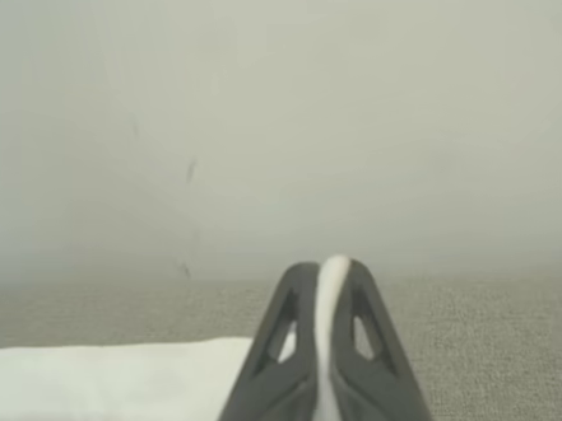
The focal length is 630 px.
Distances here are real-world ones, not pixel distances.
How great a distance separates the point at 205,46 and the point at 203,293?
0.172 meters

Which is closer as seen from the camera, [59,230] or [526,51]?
[526,51]

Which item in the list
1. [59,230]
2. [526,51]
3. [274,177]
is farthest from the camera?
[59,230]

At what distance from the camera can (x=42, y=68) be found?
45.8 centimetres

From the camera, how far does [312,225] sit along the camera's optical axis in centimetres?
46.7

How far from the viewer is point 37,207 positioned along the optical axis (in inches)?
20.32

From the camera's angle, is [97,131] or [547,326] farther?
[97,131]

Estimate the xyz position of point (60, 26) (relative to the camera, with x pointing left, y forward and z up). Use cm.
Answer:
(14.5, 44.1, 12.1)

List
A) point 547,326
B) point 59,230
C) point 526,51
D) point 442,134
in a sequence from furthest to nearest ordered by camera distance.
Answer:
point 59,230, point 442,134, point 526,51, point 547,326

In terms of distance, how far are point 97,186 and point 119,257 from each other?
0.063 m

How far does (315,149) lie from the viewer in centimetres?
43.9

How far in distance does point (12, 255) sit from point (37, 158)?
10.0 centimetres

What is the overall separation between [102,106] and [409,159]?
0.718 ft

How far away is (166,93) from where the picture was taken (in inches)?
17.55

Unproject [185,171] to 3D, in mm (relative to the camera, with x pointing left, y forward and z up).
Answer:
(70, 471, 28)

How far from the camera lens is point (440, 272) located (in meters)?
0.460

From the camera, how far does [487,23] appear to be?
37.6 centimetres

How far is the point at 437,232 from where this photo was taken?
1.466ft

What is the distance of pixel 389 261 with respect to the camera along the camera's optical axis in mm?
467

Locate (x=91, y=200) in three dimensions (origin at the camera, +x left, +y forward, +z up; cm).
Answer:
(14.6, 50.1, 0.6)

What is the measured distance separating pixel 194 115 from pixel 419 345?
0.252 m

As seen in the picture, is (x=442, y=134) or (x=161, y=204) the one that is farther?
(x=161, y=204)

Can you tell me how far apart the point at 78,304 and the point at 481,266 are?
0.278 metres
